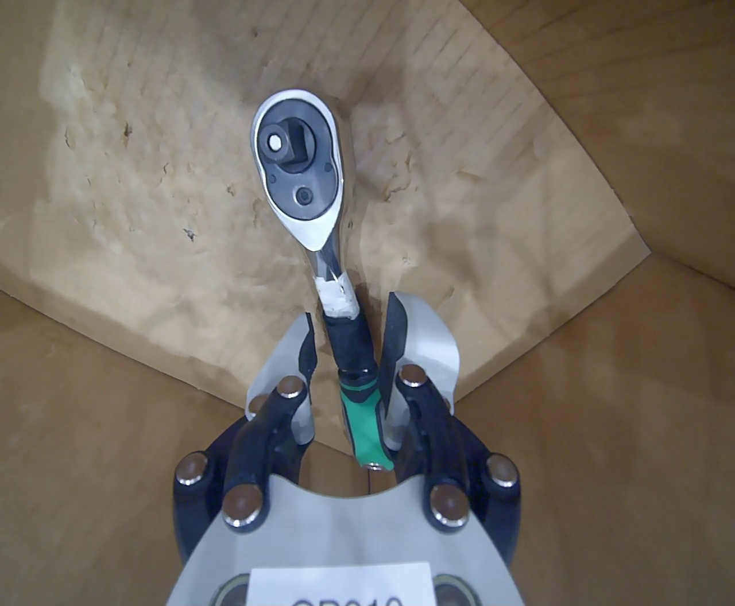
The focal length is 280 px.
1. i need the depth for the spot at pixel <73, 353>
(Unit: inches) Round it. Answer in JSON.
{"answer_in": 6}
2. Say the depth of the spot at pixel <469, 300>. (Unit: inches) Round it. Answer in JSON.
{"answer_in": 6}
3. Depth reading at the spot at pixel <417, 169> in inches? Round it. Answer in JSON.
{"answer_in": 4}
